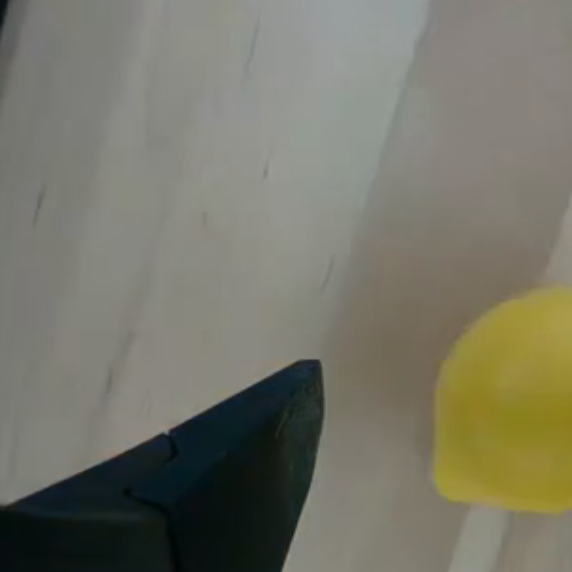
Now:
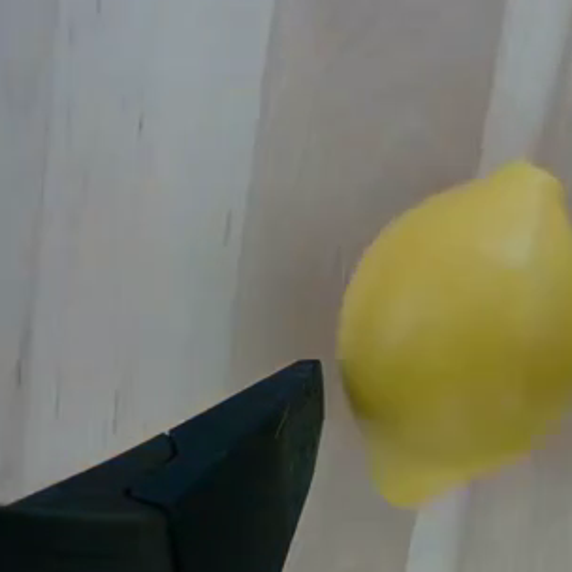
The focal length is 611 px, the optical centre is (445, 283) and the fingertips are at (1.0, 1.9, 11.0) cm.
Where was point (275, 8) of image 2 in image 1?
[400, 96]
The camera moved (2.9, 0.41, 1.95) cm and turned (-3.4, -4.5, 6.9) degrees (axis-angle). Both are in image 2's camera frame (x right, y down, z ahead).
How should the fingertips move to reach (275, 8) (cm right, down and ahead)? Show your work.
Same point in image 1: (400, 96)
Lens distortion: small
Corrected for the turn = (400, 96) rotated by (3.4, 4.5, -6.9) degrees = (423, 61)
Disparity in x = 423 − 275 = 148 px
Pixels from centre = 423 − 445 = -22 px
Depth = (focal length × move right − pixels from centre × move ahead) / disparity = (611 × 2.9 − (-22) × 1.95) / 148 = (1771.9 − (-42.9)) / 148 = 1814.8 / 148 = 12.3 cm
Right of the camera = (x − centre x) × depth / focal length = (275 − 445) × 12.3 / 611 = -3.4 cm
Down from the camera = (y − centre y) × depth / focal length = (8 − 283) × 12.3 / 611 = -5.5 cm
From the fingertips = (right, down, depth) − fingertips = (-3.4, -5.5, 12.3) − (1.0, 1.9, 11.0) = (-4.4, -7.4, 1.3) cm
If I closed now, would that point be between the fingertips? no
